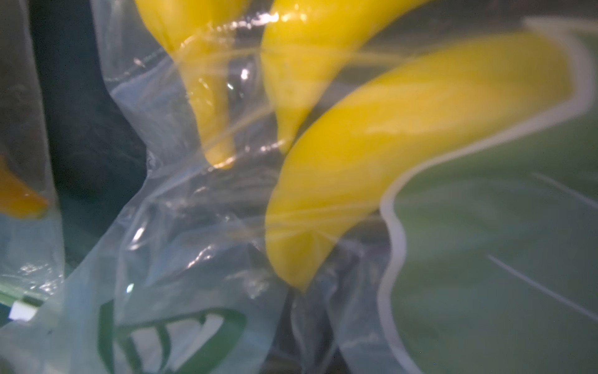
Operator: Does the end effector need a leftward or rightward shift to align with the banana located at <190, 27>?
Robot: left
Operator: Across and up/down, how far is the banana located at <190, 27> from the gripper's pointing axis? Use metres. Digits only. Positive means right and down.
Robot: [-0.040, -0.099]
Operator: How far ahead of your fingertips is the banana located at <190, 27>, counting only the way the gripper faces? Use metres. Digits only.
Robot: 0.028
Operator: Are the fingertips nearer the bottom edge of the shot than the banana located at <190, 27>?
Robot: yes
